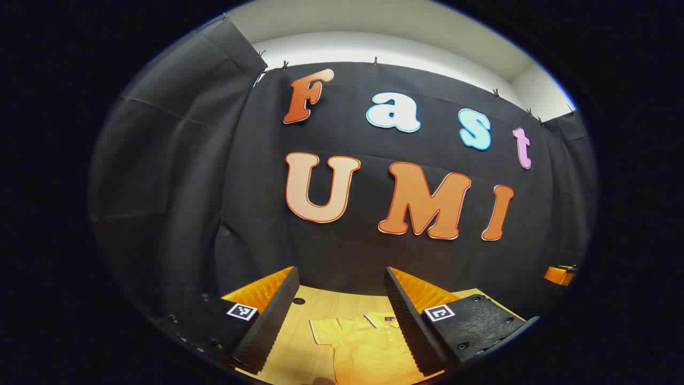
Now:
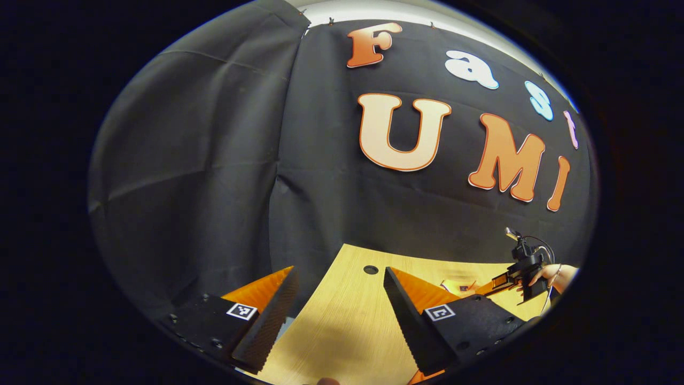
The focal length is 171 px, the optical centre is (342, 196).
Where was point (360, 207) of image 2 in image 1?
[288, 251]
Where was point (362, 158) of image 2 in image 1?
[288, 209]
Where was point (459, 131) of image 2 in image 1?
[369, 183]
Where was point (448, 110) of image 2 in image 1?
[357, 165]
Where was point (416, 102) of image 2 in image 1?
[330, 160]
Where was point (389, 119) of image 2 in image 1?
[308, 177]
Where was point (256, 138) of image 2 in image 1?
[203, 191]
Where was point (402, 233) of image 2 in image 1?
[325, 274]
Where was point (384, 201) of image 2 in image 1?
[306, 246]
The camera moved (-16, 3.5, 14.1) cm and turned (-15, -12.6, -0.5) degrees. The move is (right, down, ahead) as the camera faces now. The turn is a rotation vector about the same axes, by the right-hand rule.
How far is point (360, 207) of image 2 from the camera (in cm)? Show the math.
Same point in image 1: (288, 251)
Lens distortion: too large to triangulate
Estimated depth ≈ 70.3 cm
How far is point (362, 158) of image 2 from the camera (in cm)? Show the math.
Same point in image 1: (288, 209)
Lens distortion: too large to triangulate
Estimated depth ≈ 65.2 cm
